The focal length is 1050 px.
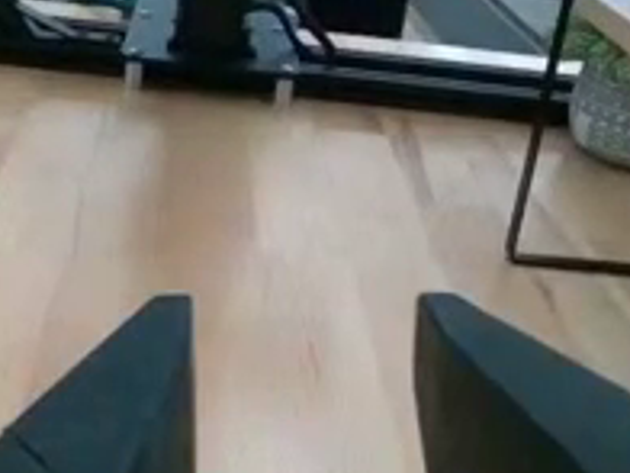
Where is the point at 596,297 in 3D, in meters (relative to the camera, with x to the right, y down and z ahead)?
(0.139, 0.030, 0.537)

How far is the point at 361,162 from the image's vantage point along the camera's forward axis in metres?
0.660

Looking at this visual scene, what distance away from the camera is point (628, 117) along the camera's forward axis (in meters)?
0.708

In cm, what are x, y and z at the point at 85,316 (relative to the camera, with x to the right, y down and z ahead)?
(-9.8, 3.4, 43.9)

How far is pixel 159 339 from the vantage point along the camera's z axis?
93 mm

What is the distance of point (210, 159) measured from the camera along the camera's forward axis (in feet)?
2.053

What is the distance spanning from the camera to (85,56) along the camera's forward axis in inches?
28.99

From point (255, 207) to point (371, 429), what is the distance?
0.668ft

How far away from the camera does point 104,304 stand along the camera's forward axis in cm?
45.2

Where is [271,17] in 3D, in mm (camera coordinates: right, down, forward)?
(-36, -173, 816)

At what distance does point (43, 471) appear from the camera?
0.067 meters

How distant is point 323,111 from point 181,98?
0.100m

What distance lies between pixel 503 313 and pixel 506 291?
0.084 feet

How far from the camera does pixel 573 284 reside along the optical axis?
549 mm

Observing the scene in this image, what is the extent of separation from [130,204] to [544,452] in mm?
483

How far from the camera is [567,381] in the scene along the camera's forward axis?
8.8 cm

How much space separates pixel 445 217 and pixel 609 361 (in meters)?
0.149
